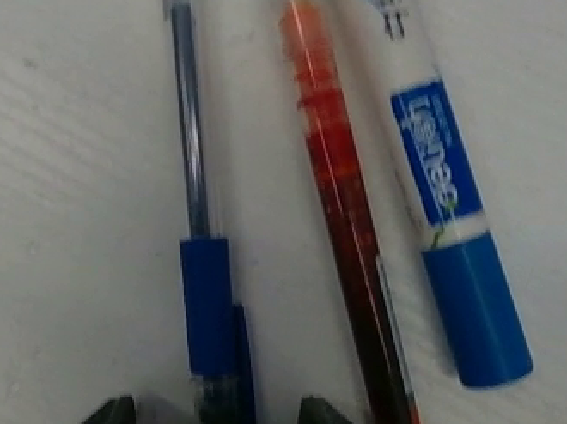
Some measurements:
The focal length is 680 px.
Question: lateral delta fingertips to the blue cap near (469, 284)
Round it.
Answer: 5 cm to the right

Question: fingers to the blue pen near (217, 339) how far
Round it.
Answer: 1 cm

